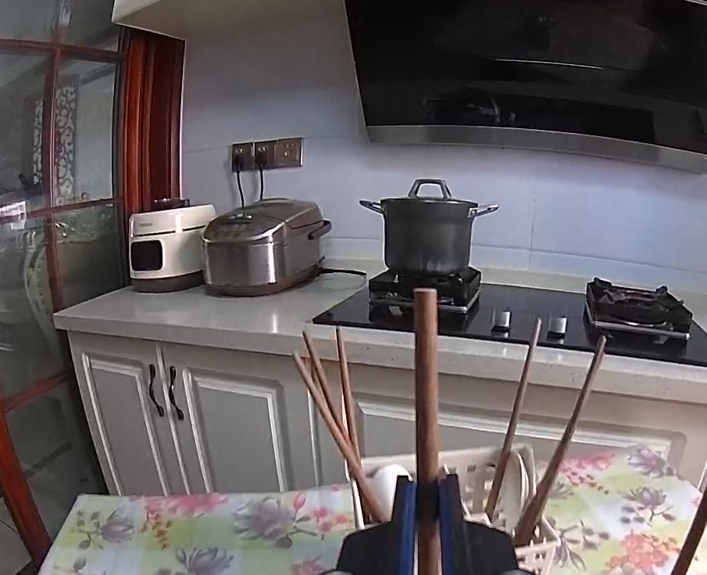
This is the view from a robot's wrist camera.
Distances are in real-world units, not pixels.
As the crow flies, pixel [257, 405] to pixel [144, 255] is 22.7 inches.
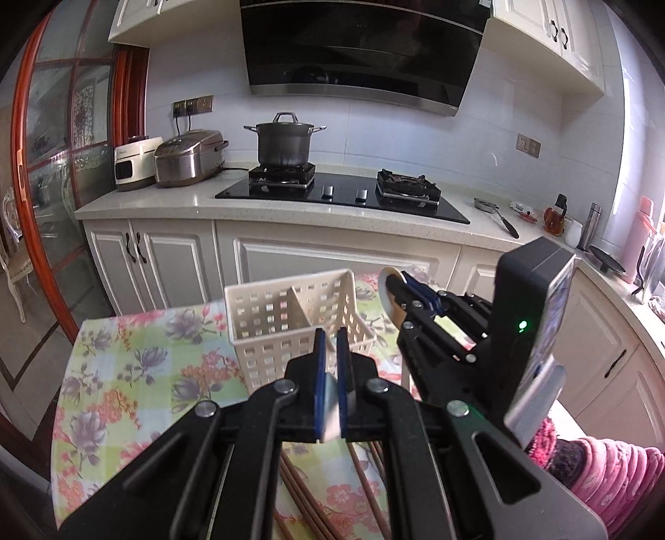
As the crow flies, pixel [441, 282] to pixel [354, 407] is 30.2 inches.
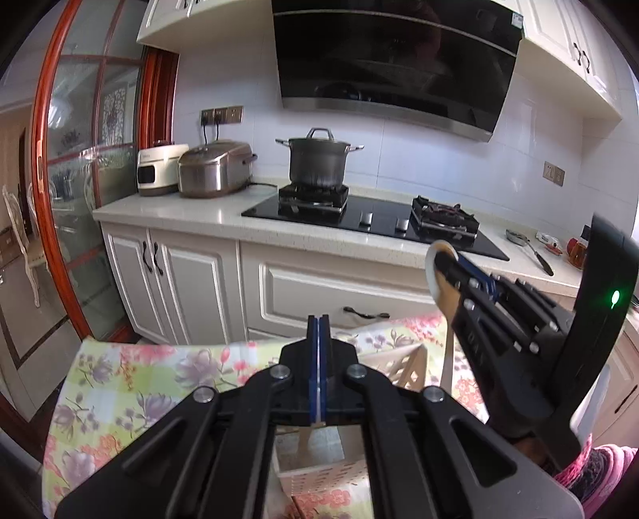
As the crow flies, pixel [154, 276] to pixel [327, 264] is 26.5 inches.
